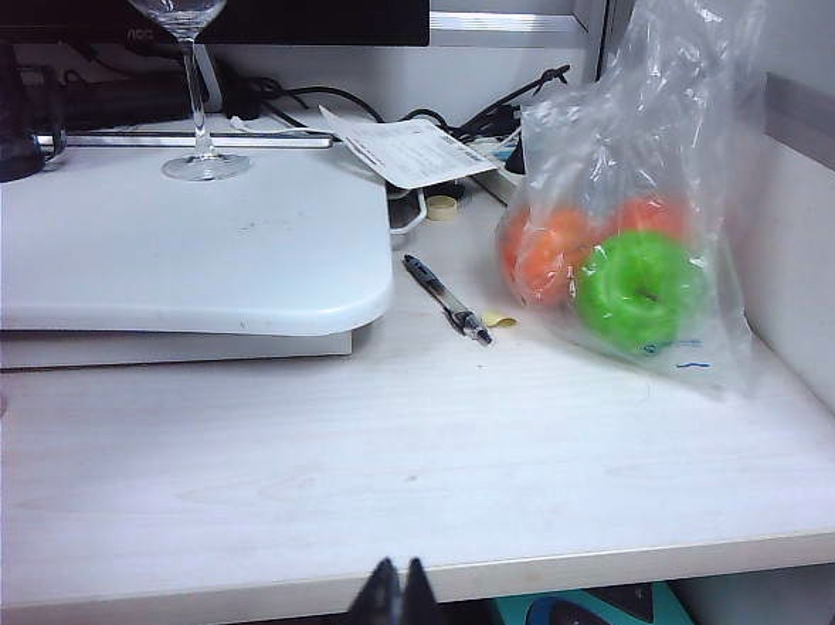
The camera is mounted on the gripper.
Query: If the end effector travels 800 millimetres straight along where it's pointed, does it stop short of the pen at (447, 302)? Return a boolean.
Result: False
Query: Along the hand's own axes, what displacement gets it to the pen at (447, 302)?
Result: 10 millimetres to the left; 165 millimetres down; 358 millimetres forward
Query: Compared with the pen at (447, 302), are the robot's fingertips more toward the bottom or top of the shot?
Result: Bottom
